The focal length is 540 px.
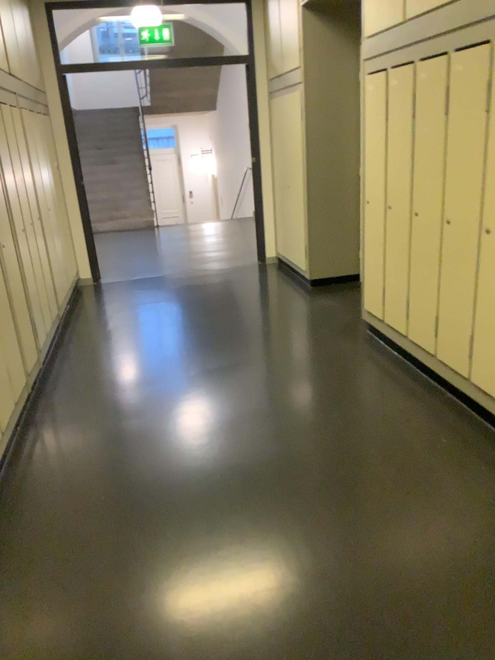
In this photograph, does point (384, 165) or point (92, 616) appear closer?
point (92, 616)

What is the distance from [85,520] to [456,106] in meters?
2.51

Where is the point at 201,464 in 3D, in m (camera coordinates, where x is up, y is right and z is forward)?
(-0.68, -0.22, 2.59)

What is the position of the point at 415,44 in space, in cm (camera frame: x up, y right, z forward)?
(147, 89, 284)

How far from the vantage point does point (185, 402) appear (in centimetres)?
320

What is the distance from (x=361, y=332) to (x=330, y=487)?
1.93m

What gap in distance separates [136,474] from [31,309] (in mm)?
1440

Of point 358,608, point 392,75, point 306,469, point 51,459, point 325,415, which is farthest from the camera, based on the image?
point 392,75

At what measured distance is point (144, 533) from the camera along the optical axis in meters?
2.16

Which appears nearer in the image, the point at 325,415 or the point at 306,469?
the point at 306,469

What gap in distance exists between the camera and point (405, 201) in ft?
10.6

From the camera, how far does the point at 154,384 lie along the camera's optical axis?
346 cm

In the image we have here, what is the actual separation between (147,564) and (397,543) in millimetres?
927

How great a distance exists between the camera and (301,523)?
2150mm

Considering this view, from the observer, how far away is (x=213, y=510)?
227 centimetres

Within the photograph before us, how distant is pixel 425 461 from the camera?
247cm

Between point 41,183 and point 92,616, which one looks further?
point 41,183

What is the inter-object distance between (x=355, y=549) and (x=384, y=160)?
2.39 meters

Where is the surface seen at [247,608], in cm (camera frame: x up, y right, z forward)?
(-94, 0, 178)

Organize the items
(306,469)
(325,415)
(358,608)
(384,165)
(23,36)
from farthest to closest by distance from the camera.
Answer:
1. (23,36)
2. (384,165)
3. (325,415)
4. (306,469)
5. (358,608)

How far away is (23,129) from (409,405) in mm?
3119

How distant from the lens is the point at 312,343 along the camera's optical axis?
3.96 meters

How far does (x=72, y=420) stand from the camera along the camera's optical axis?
10.1 feet
